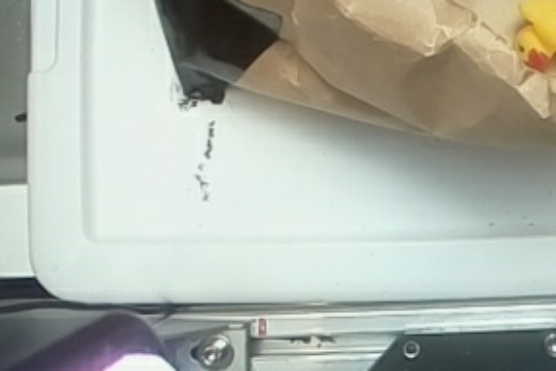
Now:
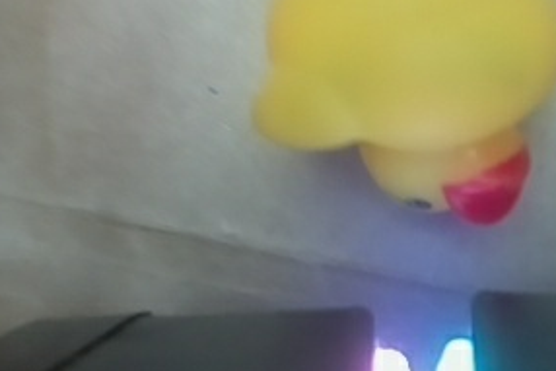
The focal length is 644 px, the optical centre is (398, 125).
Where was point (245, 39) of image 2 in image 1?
[489, 18]
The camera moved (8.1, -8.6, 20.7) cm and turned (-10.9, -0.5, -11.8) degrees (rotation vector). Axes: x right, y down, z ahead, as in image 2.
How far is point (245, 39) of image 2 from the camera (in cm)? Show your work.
Match in image 1: (489, 18)
Lens distortion: small
With the camera's turn undone = (489, 18) rotated by (10.9, 0.5, 11.8) degrees = (533, -90)
Shift in x = 533 - 245 = 288 px
Pixels from centre = 533 - 398 = 135 px
Depth = (focal length × move right - pixels from centre × move ahead) / shift = (644 × 8.1 - 135 × 20.7) / 288 = (5216.4 - 2794.5) / 288 = 2421.9 / 288 = 8.4 cm
